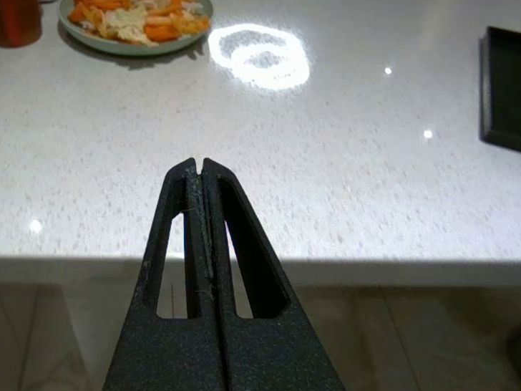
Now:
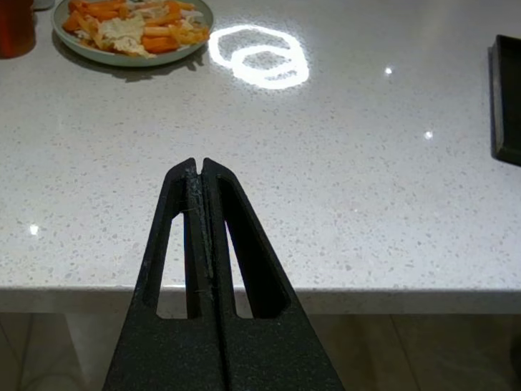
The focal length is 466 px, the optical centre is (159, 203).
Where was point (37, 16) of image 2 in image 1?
[43, 8]
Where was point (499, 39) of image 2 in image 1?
[490, 30]
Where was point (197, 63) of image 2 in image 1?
[198, 52]
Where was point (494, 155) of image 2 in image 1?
[481, 138]
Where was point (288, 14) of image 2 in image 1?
[287, 8]
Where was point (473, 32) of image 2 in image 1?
[466, 25]
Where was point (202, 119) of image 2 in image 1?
[202, 105]
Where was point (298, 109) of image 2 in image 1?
[295, 96]
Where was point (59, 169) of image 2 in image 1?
[65, 149]
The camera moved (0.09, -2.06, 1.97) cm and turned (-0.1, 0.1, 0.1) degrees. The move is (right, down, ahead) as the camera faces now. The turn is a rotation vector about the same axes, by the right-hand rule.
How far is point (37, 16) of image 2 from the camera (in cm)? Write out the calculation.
In image 1: (43, 8)
Lens distortion: small
Without the rotation = (43, 8) rotated by (0.1, -0.1, -0.1) degrees = (42, 7)
Shift in y = 7 - 16 = -9 px, too small to triangulate
Estimated depth ~ 62.3 cm
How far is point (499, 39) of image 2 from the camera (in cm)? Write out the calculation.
In image 1: (490, 30)
Lens distortion: too large to triangulate
Estimated depth ~ 57.9 cm
